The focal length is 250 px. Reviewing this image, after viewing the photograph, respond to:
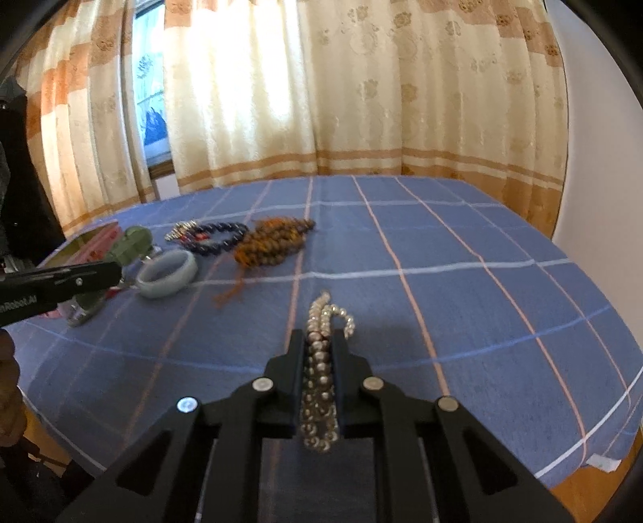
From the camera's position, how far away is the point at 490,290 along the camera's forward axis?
0.557ft

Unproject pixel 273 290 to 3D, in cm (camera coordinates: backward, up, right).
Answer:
(-20.0, -1.3, -3.2)

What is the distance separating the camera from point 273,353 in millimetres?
147

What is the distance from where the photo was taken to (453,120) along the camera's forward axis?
0.707 metres

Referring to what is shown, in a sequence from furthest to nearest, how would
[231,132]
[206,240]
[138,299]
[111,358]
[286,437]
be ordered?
[231,132], [206,240], [138,299], [111,358], [286,437]

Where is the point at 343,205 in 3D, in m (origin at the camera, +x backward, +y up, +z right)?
(-0.354, 0.103, 0.044)

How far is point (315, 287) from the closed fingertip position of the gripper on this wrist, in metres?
0.074

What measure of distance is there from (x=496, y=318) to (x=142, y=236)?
0.279 metres

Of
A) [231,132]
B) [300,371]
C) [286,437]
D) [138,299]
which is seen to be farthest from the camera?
[231,132]

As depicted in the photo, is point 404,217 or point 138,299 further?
point 404,217

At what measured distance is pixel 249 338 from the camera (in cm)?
15.8

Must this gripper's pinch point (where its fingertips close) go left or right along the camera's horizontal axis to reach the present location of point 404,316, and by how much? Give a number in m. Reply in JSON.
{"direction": "right", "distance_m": 0.062}

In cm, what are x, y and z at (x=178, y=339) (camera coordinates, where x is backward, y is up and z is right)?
(-15.8, -4.8, -10.0)

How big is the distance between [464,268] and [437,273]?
3.3 cm

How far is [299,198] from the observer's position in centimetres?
39.9

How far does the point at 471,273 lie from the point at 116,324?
13.12 inches

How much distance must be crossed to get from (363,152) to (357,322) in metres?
0.768

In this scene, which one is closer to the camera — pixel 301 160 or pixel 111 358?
pixel 111 358

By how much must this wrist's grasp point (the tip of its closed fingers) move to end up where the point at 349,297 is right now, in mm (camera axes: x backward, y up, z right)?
(-54, 19, 25)

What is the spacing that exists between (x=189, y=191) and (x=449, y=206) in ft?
2.906

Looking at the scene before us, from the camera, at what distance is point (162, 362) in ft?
0.457

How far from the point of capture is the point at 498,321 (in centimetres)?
14.2

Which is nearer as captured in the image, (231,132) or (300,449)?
(300,449)

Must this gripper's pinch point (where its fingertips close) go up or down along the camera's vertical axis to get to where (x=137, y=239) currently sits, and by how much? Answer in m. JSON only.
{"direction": "up", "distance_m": 0.064}

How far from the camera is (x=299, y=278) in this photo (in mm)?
209

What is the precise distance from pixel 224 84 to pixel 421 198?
756 millimetres

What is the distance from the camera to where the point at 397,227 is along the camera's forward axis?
0.914 feet
